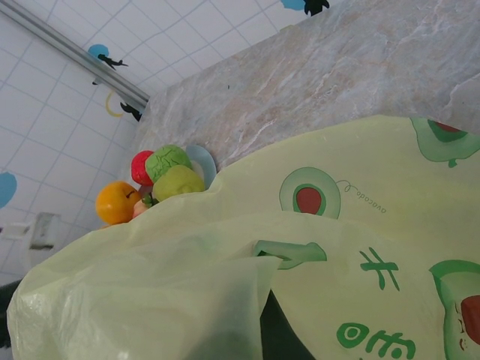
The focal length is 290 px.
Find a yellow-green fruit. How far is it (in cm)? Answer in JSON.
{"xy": [181, 179], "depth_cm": 40.3}
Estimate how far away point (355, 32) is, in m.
0.38
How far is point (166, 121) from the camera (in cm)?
67.2
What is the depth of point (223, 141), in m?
0.48
